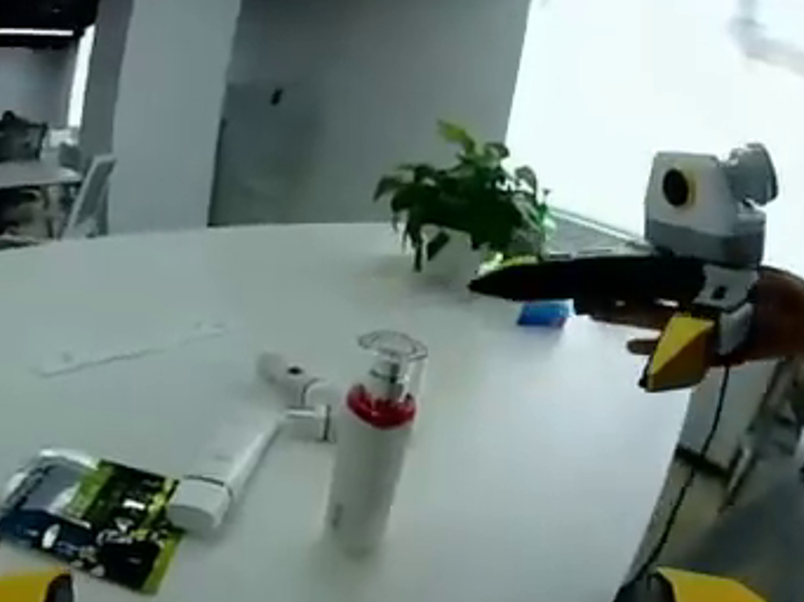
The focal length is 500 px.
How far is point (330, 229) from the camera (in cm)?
148.4
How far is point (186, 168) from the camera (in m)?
2.92
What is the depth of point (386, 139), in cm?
285.9
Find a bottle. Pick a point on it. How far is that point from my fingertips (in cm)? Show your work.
Where the fingertips would meet: pixel (352, 546), depth ≈ 12.4 cm
Bottle: pixel (377, 419), depth ≈ 30.6 cm
Forward = object depth − fingertip depth = 30.6 − 12.4 = 18.2 cm
Right of the fingertips ≈ 1.2 cm
Down from the fingertips ≈ -1.0 cm
Straight-line distance = √(forward² + right² + down²) = √(18.2² + 1.2² + (-1.0)²) = 18.3 cm
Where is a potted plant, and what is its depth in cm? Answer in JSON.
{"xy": [471, 212], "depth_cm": 100.1}
